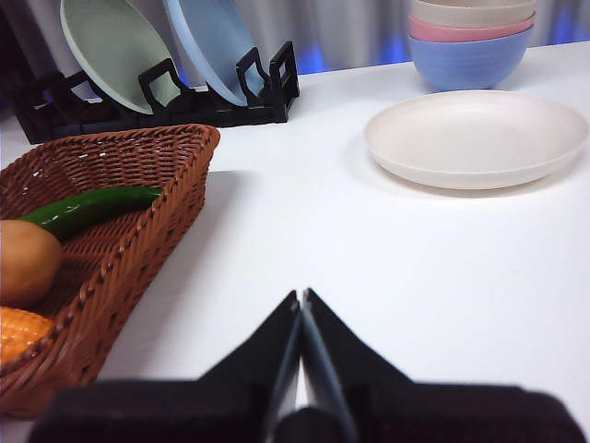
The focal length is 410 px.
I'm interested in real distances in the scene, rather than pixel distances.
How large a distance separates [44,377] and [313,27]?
2.349 ft

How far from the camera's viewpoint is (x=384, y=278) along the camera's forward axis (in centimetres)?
29.0

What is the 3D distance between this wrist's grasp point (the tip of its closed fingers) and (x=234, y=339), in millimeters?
147

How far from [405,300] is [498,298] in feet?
0.184

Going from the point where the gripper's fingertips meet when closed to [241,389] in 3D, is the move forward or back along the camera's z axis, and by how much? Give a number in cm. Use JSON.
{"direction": "back", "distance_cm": 7.7}

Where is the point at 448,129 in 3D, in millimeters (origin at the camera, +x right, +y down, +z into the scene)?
(164, -101, 467)

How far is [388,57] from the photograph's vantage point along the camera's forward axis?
0.763 m

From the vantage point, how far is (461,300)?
0.263m

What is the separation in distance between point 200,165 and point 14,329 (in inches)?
7.02

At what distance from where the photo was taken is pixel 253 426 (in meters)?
0.062

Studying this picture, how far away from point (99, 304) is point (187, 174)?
13.7 cm

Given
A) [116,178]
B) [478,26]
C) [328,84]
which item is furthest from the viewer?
[328,84]

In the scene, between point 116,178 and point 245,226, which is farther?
point 116,178

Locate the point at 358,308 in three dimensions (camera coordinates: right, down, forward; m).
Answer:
(0.036, 0.058, 0.270)

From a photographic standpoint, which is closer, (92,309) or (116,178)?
(92,309)

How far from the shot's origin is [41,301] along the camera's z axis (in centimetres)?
30.0

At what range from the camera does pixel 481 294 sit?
26.4 centimetres

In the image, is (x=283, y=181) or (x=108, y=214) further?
(x=283, y=181)

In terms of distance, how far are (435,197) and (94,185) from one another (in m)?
0.347

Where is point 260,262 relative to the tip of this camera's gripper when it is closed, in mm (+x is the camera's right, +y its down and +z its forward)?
(-33, 8, 193)

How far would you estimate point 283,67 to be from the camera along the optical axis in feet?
2.078

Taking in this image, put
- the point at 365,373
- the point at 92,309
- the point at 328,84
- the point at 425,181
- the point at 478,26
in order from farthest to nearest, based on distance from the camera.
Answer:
the point at 328,84
the point at 478,26
the point at 425,181
the point at 92,309
the point at 365,373

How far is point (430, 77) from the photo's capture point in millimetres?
553

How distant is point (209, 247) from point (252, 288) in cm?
7.2

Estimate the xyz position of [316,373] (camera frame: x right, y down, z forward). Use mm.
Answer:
(3, 36, 99)

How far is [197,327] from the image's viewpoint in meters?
0.278

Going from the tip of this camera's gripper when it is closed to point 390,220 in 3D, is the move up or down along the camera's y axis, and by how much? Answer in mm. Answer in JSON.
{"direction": "up", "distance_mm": 26}
